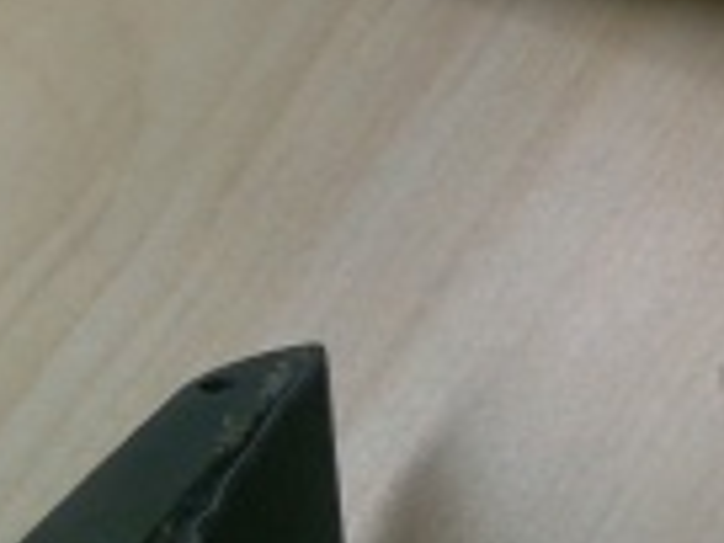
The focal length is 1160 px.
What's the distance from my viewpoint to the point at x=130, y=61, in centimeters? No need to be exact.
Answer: Close to 15 cm.
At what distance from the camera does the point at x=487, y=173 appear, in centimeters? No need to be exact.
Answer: 13 cm, roughly.
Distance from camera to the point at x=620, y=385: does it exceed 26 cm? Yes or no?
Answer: No
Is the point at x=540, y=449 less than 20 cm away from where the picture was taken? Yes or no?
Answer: Yes
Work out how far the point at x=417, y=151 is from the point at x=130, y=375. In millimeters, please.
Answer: 39 mm
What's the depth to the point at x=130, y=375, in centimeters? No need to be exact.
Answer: Depth: 13 cm.
